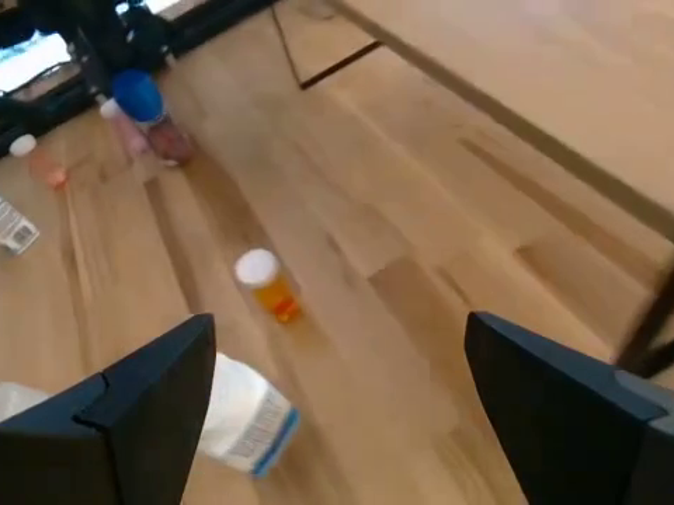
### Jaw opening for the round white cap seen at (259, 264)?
1.2 inches

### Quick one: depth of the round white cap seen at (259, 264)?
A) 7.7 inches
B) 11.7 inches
B)

